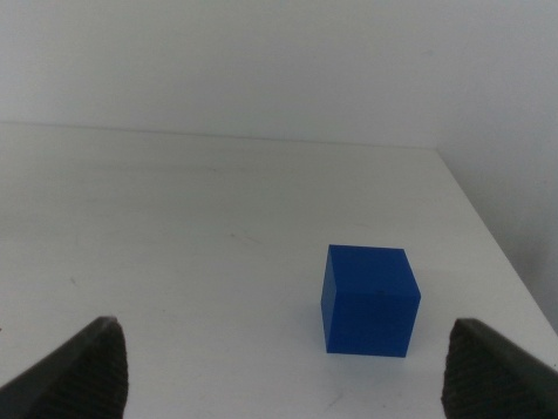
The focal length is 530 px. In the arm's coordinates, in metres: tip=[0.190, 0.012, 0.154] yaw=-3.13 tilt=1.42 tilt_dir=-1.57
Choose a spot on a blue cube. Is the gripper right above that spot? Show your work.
Blue cube: at (368, 299)
Where the gripper would land: below the image
Gap right in the image ≈ 0.066 m
Gap up in the image ≈ 0.162 m
Image right, in the arm's axes = (cos(yaw), sin(yaw)) = (cos(-3.13), sin(-3.13)) = (-1.000, -0.012)
Image up, in the arm's axes = (-sin(yaw), cos(yaw)) = (0.012, -1.000)
Move = gap right × image right + gap up × image up = 0.066 × (-1.000, -0.012) + 0.162 × (0.012, -1.000) = (-0.064, -0.163) m
New position = tip + move = (0.190, 0.012) + (-0.064, -0.163) = (0.126, -0.151) m
Distance to move = √((-0.064)² + (-0.163)²) = 0.175 m
Lined up (within 0.02 m)? 0.175 ≥ 0.02, so no
